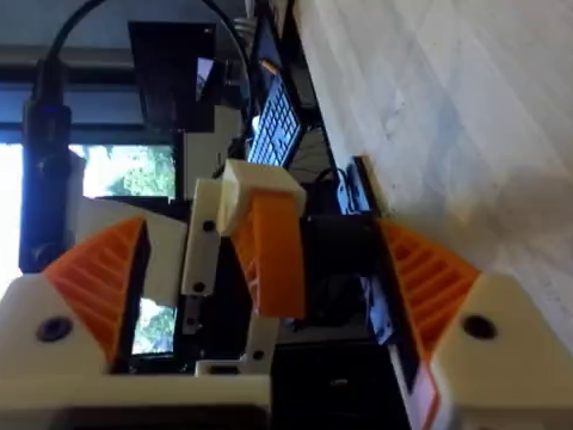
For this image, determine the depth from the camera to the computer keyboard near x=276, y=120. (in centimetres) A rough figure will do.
It's 83 cm away.
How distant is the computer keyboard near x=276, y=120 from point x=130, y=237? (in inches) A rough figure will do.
Estimated: 27 in.
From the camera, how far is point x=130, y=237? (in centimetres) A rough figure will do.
About 17 cm.
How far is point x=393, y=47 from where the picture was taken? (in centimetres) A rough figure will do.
The camera is 42 cm from point x=393, y=47.
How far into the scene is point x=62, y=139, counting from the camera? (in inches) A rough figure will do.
Somewhere near 12 in.
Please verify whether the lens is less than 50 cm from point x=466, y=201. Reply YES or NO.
YES
